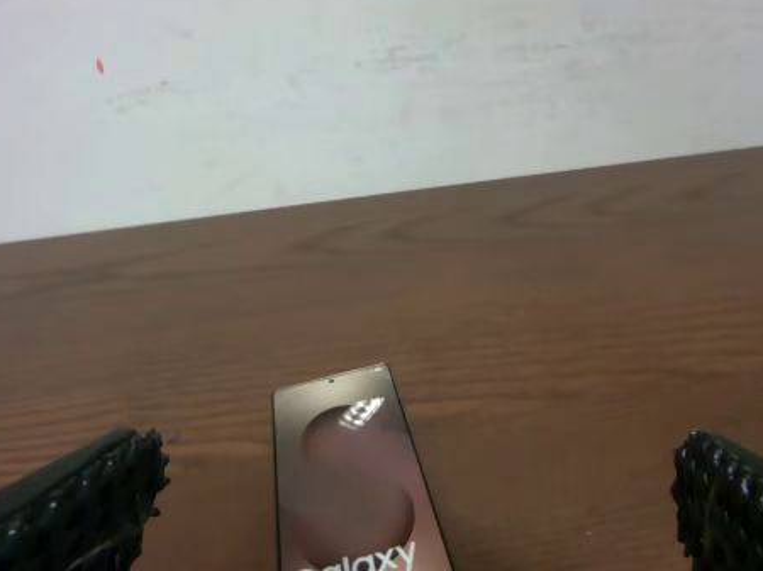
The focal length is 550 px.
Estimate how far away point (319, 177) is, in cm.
60.8
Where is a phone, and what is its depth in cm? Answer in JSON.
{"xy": [356, 519], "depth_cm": 26.5}
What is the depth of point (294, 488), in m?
0.283
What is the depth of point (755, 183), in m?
0.582
